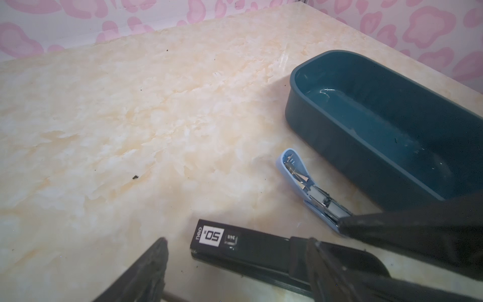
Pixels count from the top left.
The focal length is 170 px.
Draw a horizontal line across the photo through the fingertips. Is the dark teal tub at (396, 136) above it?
yes
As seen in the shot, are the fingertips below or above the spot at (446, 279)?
above
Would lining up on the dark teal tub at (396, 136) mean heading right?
yes
